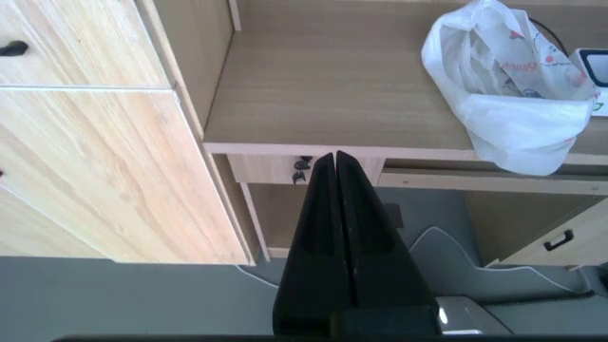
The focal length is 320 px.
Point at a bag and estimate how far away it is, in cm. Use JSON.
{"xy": [524, 120], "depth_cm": 44.4}
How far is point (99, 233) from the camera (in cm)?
83.1
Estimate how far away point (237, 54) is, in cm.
63.3
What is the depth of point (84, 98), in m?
0.446
